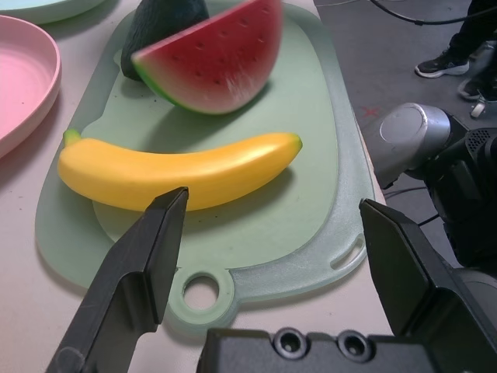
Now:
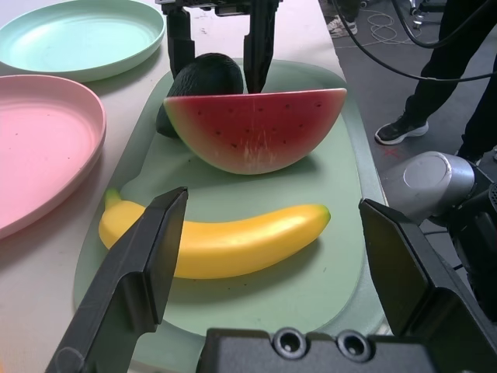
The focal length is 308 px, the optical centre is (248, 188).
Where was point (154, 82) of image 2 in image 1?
[115, 24]
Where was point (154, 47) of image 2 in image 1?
out of view
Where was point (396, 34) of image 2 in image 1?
out of view
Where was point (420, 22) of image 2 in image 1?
out of view
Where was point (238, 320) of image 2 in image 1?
[211, 250]
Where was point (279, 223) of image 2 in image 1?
[248, 150]
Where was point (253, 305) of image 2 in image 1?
[225, 235]
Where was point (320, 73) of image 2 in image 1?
[293, 13]
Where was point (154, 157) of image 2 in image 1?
[117, 98]
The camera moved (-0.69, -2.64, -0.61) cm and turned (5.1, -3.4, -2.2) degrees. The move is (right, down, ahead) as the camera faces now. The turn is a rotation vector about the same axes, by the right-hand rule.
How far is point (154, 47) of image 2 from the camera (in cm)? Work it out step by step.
In image 1: out of view, so can't triangulate
Depth by eye ≈ 34.5 cm
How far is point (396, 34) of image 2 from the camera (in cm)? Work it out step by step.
In image 1: out of view, so can't triangulate
Depth by eye ≈ 201.6 cm
